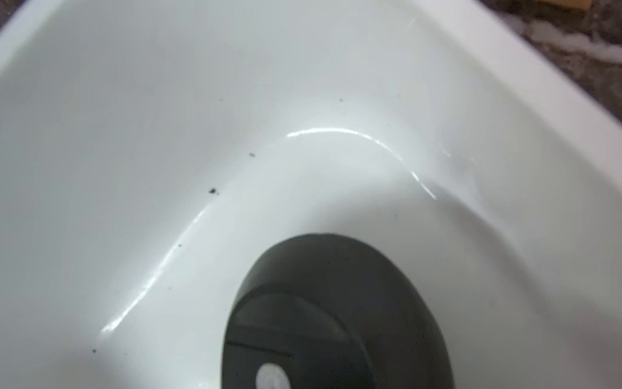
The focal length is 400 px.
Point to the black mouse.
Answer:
[341,340]

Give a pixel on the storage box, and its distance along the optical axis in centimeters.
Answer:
[60,153], 10.0 centimeters

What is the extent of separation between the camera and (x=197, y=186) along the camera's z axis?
13.4 cm

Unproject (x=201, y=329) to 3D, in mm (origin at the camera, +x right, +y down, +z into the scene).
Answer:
(-33, 40, 134)

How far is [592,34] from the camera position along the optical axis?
10.6 cm

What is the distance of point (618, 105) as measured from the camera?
0.331 feet

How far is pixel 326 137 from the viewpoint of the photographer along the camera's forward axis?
12.8 cm

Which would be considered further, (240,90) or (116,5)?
(240,90)

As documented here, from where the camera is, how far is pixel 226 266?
13.5cm

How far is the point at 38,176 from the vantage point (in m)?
0.101

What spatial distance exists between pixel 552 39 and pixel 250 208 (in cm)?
10.4

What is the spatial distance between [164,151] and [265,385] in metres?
0.063

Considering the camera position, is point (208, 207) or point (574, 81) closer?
point (574, 81)

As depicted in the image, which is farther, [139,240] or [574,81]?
[139,240]

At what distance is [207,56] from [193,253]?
0.062 meters

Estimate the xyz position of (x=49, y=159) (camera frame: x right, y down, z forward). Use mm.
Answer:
(-55, -7, 100)

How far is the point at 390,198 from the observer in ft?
0.394

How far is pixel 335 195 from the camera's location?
0.413 feet

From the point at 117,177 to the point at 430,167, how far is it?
8.4 centimetres
